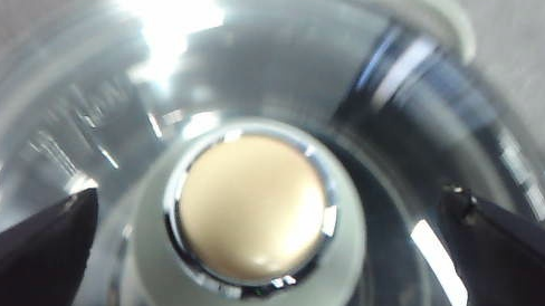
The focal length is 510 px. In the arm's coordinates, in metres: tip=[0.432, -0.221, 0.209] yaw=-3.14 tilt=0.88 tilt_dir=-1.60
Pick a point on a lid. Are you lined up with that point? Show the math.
Lid: pixel (122, 97)
Where the gripper would land if lowered vertically: (270, 204)
Gap right in the picture: about -0.064 m
Gap up in the picture: about 0.071 m
Picture right, in the arm's axes = (cos(yaw), sin(yaw)) = (cos(-3.14), sin(-3.14)) = (-1.000, -0.002)
Picture up, in the arm's axes = (-sin(yaw), cos(yaw)) = (0.002, -1.000)
Move = gap right * picture right + gap up * picture up = -0.064 * (-1.000, -0.002) + 0.071 * (0.002, -1.000) = (0.064, -0.071) m
Target = tip + move = (0.432, -0.221) + (0.064, -0.071) = (0.496, -0.292) m
Length of the move = sqrt(0.064^2 + (-0.071)^2) = 0.096 m
Lined up (within 0.02 m)? 0.096 >= 0.02, so no
